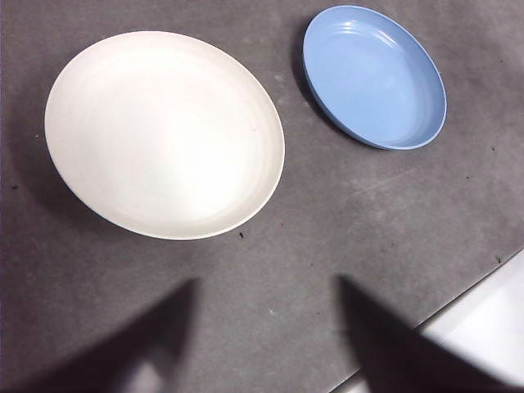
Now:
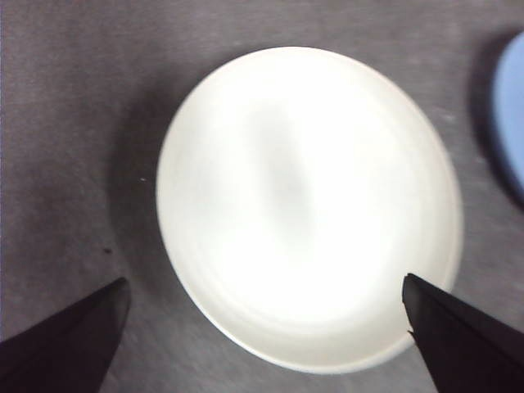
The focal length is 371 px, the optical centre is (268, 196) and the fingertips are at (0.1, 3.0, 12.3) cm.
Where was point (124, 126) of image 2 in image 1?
[17, 101]
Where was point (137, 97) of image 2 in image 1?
[25, 79]
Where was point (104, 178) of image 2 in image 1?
[6, 138]
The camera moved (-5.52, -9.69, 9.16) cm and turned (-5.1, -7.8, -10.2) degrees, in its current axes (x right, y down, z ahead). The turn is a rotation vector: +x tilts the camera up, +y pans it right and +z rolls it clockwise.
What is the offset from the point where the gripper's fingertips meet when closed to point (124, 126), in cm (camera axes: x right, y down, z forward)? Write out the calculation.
Same point in image 1: (17, 101)
Lens distortion: small
Corrected for the turn = (17, 101) rotated by (5.1, 7.8, 10.2) degrees = (100, 36)
Shift in y = 36 - 126 = -90 px
Pixels from centre = 36 - 196 = -160 px
Depth = (focal length * move down - pixels from centre * move ahead) / shift = (371 * (-9.69) - (-160) * 9.16) / (-90) = (-3594.99 - (-1465.6)) / (-90) = -2129.39 / (-90) = 23.7 cm
Right of the camera = (x - centre x) * depth / focal length = (124 - 268) * 23.7 / 371 = -9.2 cm
Down from the camera = (y - centre y) * depth / focal length = (126 - 196) * 23.7 / 371 = -4.5 cm
Offset = (right, down, depth) - fingertips = (-9.2, -4.5, 23.7) - (0.1, 3.0, 12.3) = (-9.3, -7.5, 11.4) cm
Is that point where the fingertips would close? no
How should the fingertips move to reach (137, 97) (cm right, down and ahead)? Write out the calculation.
Same point in image 1: (25, 79)
Lens distortion: small
Corrected for the turn = (25, 79) rotated by (5.1, 7.8, 10.2) degrees = (110, 16)
Shift in y = 16 - 97 = -81 px
Pixels from centre = 16 - 196 = -180 px
Depth = (focal length * move down - pixels from centre * move ahead) / shift = (371 * (-9.69) - (-180) * 9.16) / (-81) = (-3594.99 - (-1648.8)) / (-81) = -1946.19 / (-81) = 24.0 cm
Right of the camera = (x - centre x) * depth / focal length = (137 - 268) * 24.0 / 371 = -8.5 cm
Down from the camera = (y - centre y) * depth / focal length = (97 - 196) * 24.0 / 371 = -6.4 cm
Offset = (right, down, depth) - fingertips = (-8.5, -6.4, 24.0) - (0.1, 3.0, 12.3) = (-8.6, -9.4, 11.7) cm
Is that point where the fingertips would close? no
